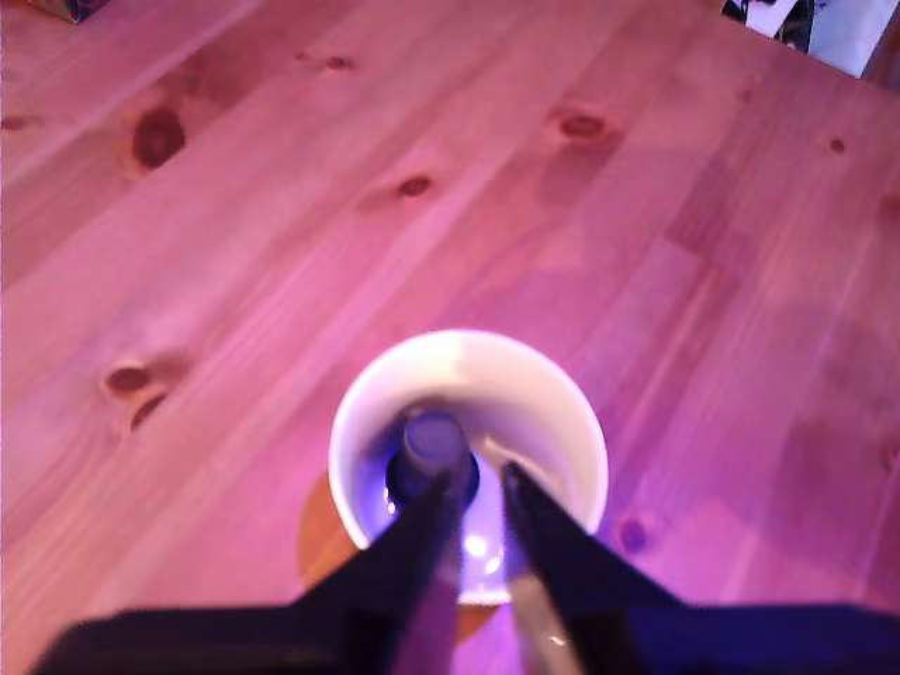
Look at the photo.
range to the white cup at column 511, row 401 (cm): 21.8
